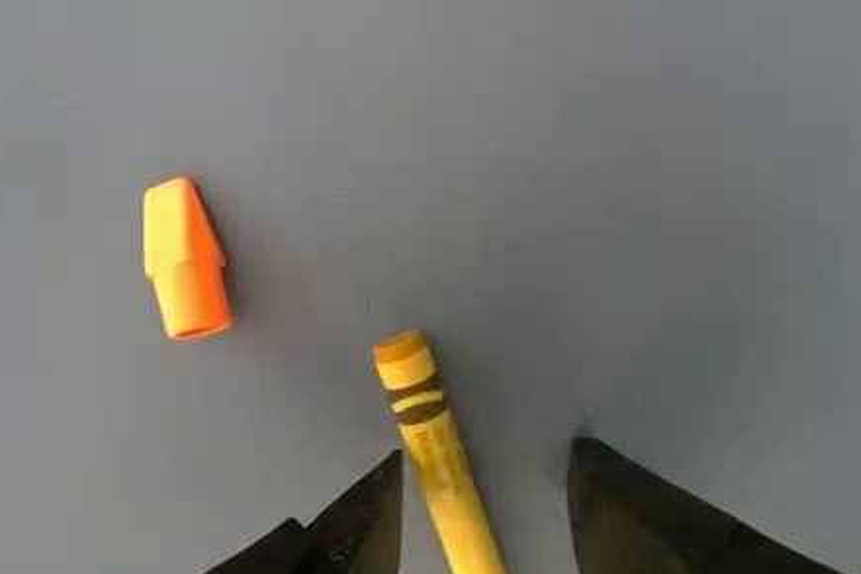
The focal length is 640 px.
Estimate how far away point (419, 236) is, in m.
0.095
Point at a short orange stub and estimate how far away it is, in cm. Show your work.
Pixel: (182, 247)
Opposite edges: (156, 184), (208, 334)
Span in pixels = sqrt((208 - 156)^2 + (334 - 184)^2) = 159 px
Physical span ≈ 2.5 cm
Depth = focal length * physical span / span in pixels = 640 * 2.5 / 159 = 10.1 cm
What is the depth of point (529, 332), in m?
0.097
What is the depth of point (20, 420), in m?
0.123
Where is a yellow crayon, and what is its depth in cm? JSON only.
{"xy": [404, 355], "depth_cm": 10.0}
